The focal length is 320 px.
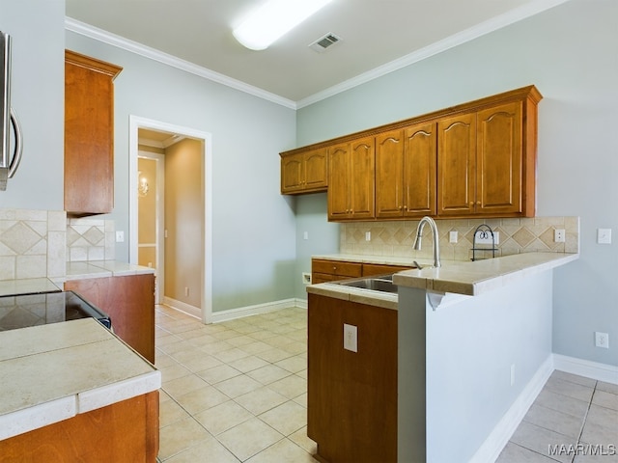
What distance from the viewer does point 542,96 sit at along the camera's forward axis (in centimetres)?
279

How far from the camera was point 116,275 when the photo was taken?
221 centimetres

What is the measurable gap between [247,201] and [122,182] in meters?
1.59

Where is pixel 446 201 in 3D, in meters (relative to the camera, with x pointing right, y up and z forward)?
(1.31, 0.29, 3.07)

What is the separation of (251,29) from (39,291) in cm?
277

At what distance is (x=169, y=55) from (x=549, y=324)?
4.66m

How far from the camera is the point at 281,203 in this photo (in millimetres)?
4922

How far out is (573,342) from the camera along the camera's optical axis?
8.88ft

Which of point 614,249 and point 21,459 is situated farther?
point 614,249

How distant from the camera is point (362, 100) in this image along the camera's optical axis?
421cm

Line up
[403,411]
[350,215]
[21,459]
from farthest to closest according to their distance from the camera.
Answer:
[350,215] > [403,411] > [21,459]

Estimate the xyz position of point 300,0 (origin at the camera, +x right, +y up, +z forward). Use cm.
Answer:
(-7, 189, 263)

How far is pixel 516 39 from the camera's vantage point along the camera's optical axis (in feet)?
9.70

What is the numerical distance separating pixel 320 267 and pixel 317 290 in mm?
2331

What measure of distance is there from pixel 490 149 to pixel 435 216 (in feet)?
2.46

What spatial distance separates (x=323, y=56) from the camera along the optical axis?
3.68 meters

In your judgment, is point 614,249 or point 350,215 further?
point 350,215

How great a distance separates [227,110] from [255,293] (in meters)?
2.53

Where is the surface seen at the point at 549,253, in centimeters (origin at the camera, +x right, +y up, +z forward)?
(199, -18, 266)

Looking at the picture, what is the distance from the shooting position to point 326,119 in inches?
183

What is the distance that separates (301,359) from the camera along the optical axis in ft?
9.72

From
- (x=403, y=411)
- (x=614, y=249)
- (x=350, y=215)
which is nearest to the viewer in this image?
(x=403, y=411)
